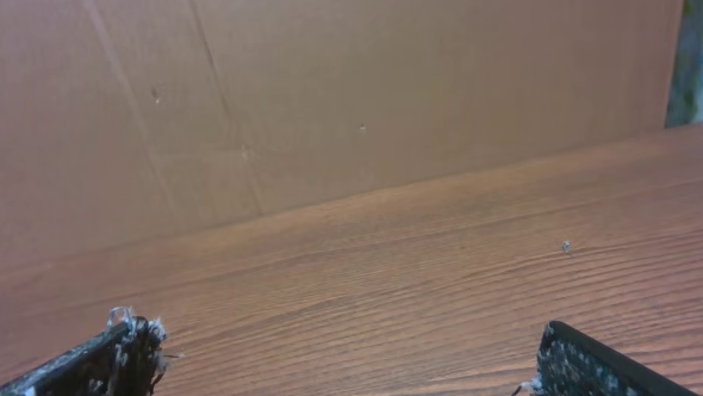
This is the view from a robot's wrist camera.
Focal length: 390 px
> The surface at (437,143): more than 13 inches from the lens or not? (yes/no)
Yes
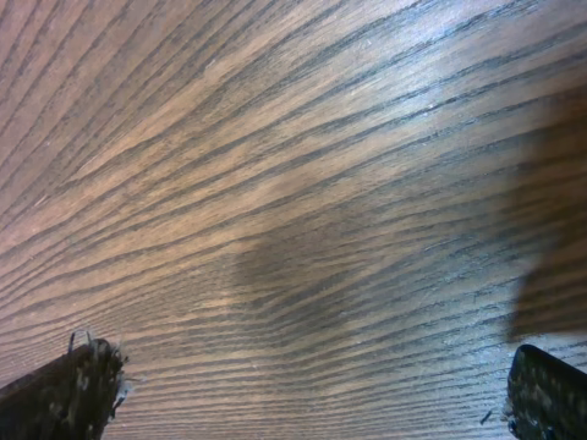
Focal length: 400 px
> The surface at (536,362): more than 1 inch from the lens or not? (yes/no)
Yes
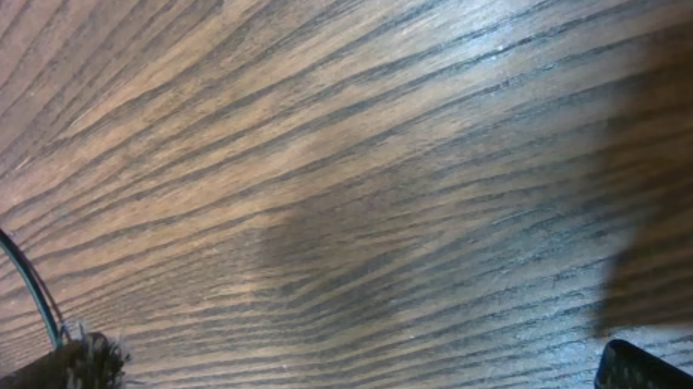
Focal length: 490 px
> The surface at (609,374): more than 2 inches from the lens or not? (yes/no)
Yes
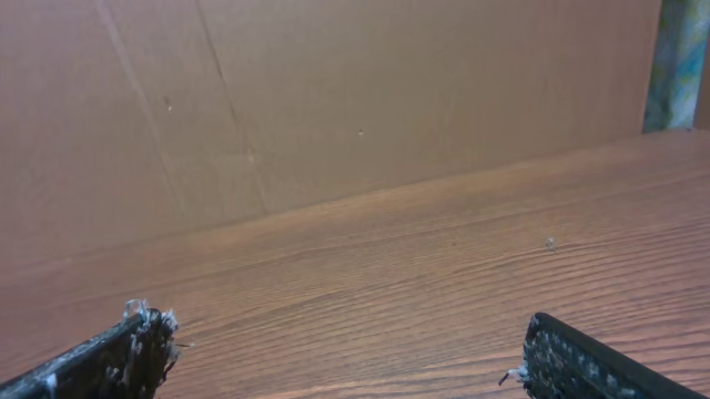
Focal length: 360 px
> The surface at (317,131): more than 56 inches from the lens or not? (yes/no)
No
